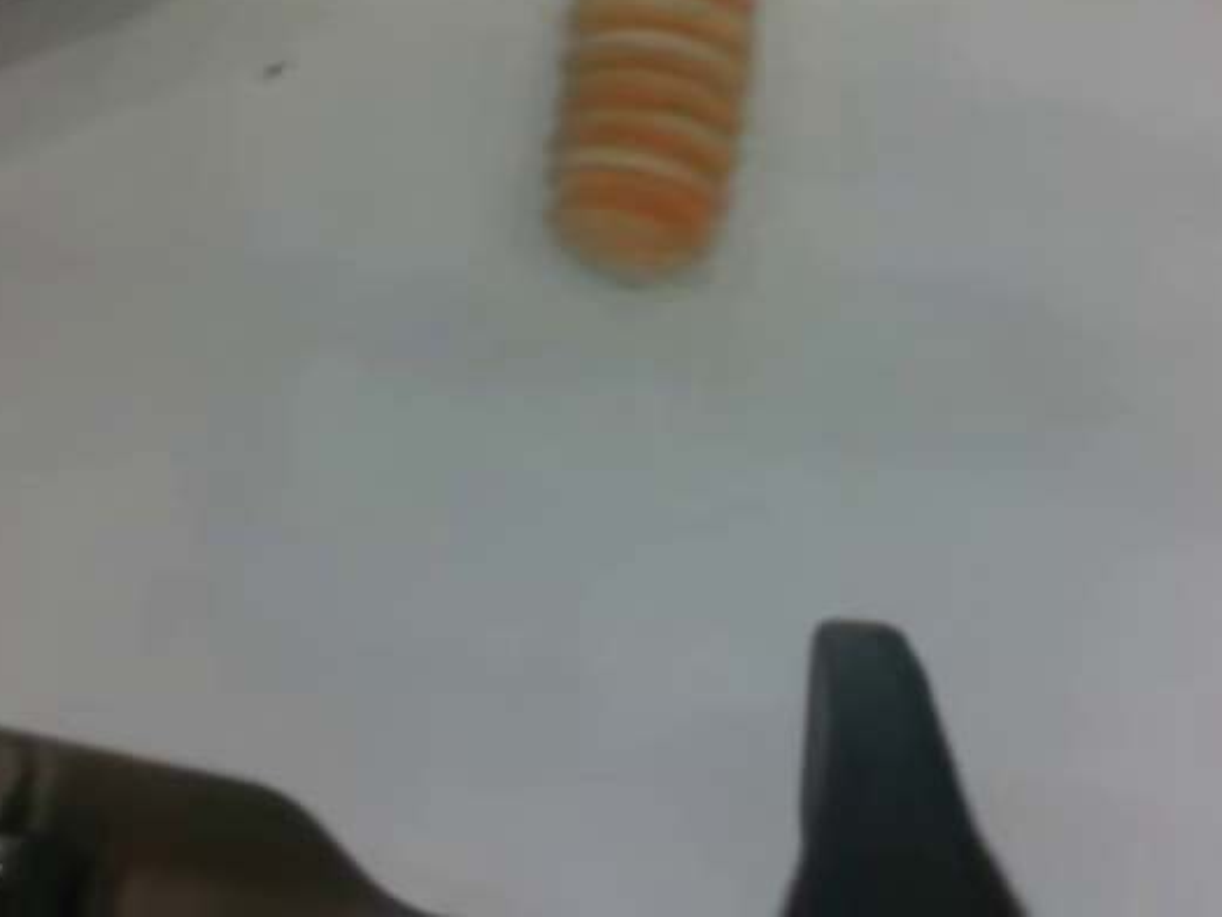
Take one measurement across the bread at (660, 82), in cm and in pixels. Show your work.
Real size ≈ 6.2 cm
Edge pixels: (561, 69), (745, 94)
Size in pixels = √((745 − 561)² + (94 − 69)²) = 186 px
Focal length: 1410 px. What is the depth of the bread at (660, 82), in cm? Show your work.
Depth = focal length × real size ÷ size in pixels = 1410 × 6.2 ÷ 186 = 47.0 cm
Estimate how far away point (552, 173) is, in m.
0.468
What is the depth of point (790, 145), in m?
0.495
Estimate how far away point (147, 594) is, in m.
0.444
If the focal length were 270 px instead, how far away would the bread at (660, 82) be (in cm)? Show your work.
Depth = focal length × real size ÷ size in pixels = 270 × 6.2 ÷ 186 = 9.0 cm
